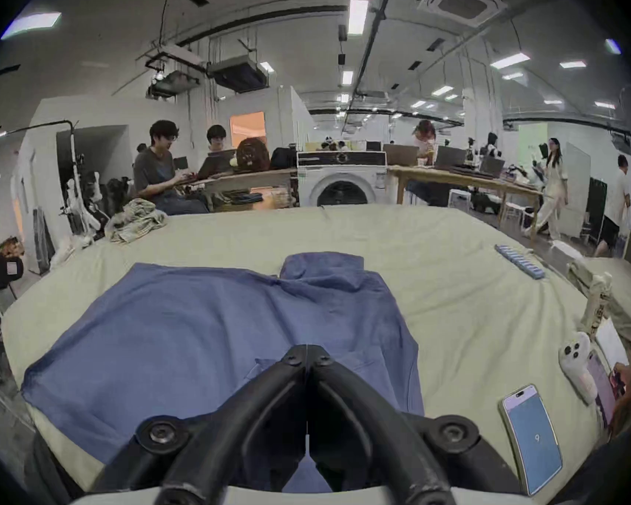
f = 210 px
The actual distance between the surface at 147,264 and the surface at 251,247 is close to 0.32 m.
Seen from the camera, of the surface at 477,195 and the surface at 250,93 the further one is the surface at 250,93.
Taking the surface at 251,247 as the reference, the surface at 287,114 is farther away by 4.68 m.
